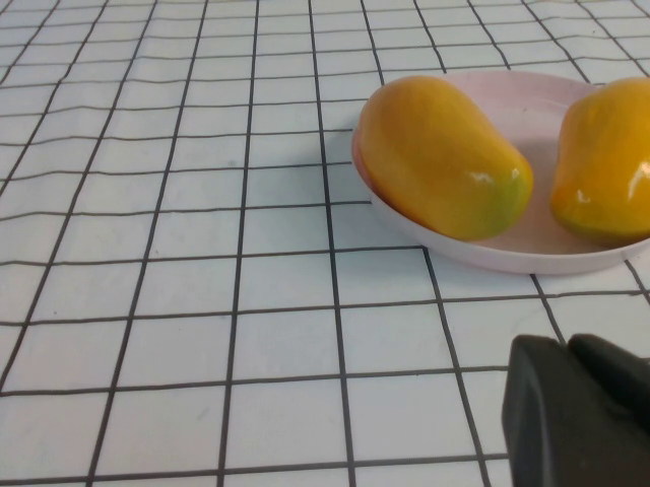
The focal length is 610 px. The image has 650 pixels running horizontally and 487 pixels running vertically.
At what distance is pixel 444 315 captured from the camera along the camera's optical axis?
28.1cm

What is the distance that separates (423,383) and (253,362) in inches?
2.86

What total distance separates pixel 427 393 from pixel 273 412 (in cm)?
6.3

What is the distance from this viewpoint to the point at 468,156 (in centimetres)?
27.7

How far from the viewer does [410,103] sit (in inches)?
12.02

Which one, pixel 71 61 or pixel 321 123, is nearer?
pixel 321 123

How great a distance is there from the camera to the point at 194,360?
26.7 centimetres

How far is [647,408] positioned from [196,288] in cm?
24.0

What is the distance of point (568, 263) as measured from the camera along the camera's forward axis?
11.17 inches

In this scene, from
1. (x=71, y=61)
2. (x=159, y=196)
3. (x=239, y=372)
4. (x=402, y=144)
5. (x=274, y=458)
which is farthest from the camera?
(x=71, y=61)

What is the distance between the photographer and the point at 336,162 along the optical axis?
373 millimetres

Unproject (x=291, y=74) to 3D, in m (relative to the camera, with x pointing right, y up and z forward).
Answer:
(-0.022, 0.133, 0.460)

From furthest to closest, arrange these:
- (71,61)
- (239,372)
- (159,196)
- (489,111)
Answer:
(71,61), (489,111), (159,196), (239,372)

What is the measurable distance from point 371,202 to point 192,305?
4.55 inches

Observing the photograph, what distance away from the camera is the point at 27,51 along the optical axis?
1.662ft

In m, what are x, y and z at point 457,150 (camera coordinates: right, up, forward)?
(0.062, 0.046, 0.281)

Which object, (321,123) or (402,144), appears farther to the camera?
(321,123)

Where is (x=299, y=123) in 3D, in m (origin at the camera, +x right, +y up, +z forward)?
(-0.015, 0.086, 0.408)

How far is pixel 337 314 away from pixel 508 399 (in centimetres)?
17.2

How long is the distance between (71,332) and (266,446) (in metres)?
0.111

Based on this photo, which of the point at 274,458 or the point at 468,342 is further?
the point at 468,342

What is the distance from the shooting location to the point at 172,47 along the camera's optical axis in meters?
0.502

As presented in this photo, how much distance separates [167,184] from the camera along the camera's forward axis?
0.364 m
